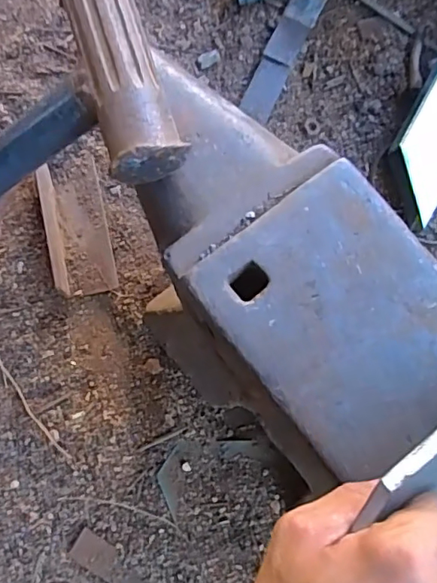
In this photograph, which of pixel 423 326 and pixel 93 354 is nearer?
pixel 423 326

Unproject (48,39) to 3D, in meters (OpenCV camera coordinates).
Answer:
(-0.180, -0.264, 0.578)

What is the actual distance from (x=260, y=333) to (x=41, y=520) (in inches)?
11.19

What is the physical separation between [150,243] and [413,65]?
331 mm

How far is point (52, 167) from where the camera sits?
21.20 inches

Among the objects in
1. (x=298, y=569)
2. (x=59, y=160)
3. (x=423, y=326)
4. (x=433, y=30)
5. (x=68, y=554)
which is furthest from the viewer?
(x=433, y=30)

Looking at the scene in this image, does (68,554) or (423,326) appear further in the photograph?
(68,554)

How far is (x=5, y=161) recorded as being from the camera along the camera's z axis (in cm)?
38.1

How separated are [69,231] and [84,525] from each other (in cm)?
27.0

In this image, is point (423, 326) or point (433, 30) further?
point (433, 30)

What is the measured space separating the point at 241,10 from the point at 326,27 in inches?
3.68

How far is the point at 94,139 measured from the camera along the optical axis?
0.56 meters

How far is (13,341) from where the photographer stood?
0.50 meters

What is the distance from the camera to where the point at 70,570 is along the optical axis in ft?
1.50

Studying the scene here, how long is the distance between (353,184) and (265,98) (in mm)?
265

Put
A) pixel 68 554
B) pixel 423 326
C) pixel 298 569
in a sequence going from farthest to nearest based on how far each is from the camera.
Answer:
pixel 68 554, pixel 423 326, pixel 298 569

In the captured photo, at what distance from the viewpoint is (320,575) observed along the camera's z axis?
0.21 m

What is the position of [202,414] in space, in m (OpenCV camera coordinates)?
(-0.015, 0.113, 0.492)

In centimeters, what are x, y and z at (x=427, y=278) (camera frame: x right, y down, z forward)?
(12.6, -0.7, 33.6)

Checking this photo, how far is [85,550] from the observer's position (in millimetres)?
457

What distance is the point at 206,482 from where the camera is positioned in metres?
0.48

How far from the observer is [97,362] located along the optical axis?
1.663ft

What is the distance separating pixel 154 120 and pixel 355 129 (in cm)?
31.3
